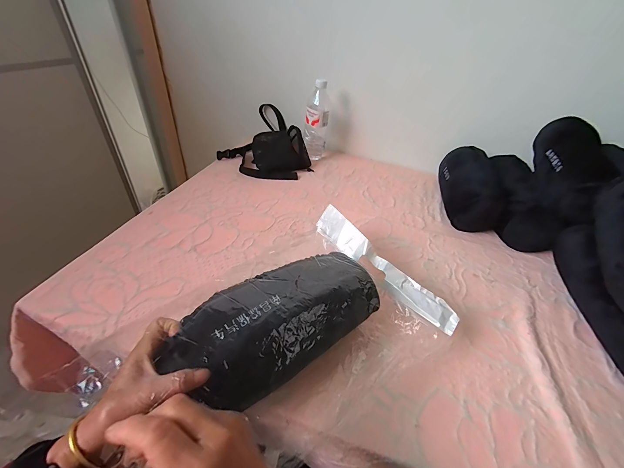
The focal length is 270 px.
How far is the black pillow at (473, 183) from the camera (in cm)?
72.8
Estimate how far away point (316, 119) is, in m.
0.815
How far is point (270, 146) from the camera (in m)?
0.810
